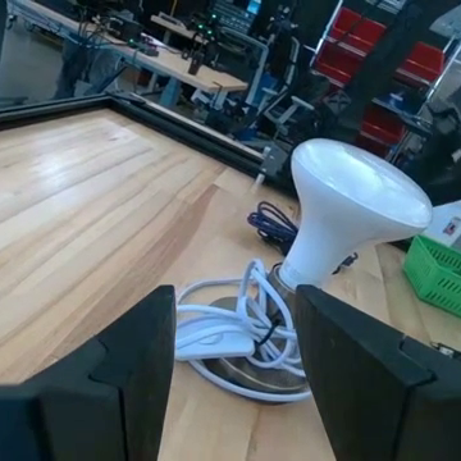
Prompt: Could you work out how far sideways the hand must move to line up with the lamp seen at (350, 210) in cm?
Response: 7.4 centimetres to the right.

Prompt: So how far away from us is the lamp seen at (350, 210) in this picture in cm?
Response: 23.5 centimetres.

